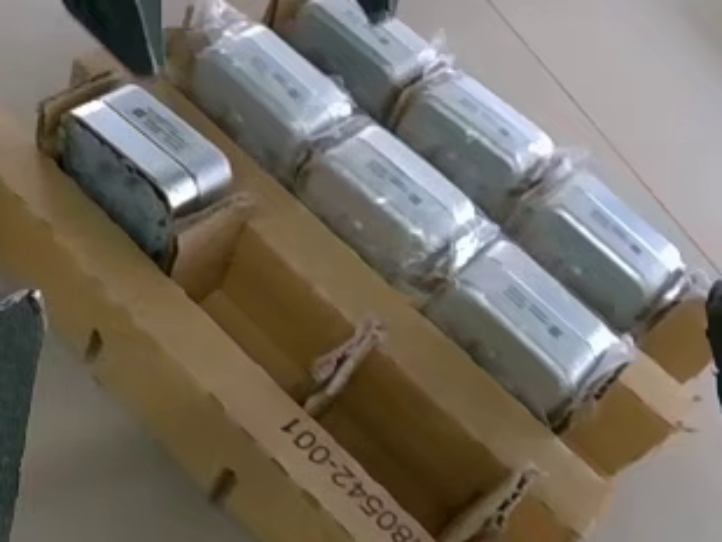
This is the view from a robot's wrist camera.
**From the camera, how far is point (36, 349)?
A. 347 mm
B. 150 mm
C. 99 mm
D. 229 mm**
C

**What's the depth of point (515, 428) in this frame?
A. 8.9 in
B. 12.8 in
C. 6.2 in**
A

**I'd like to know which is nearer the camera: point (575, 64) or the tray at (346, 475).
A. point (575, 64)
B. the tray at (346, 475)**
B

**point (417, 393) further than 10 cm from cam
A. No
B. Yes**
B

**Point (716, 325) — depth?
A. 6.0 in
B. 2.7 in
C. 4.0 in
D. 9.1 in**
C

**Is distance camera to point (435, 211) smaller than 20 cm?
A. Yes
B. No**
B

